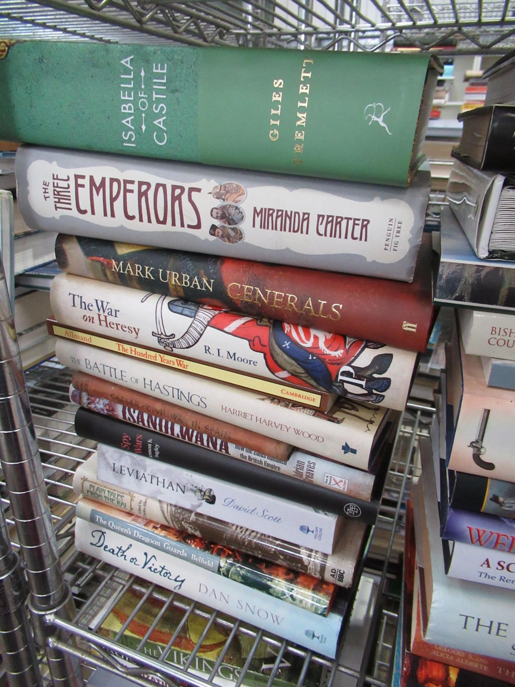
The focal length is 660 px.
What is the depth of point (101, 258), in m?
0.453
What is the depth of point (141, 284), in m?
0.447
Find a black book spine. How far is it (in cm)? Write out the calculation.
Location: (219, 466)
Edge pixels: (75, 418), (376, 515)
Size in the image = √((376 - 75)² + (515 - 418)²) = 316 px
True size ≈ 22.0 cm
Depth = focal length · true size / size in the image = 660 · 22.0 / 316 = 45.9 cm
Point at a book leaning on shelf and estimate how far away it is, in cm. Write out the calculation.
Location: (267, 288)
Edge pixels: (55, 255), (432, 315)
Size in the image = √((432 - 55)² + (315 - 255)²) = 382 px
True size ≈ 23.5 cm
Depth = focal length · true size / size in the image = 660 · 23.5 / 382 = 40.6 cm
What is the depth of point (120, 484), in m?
0.509
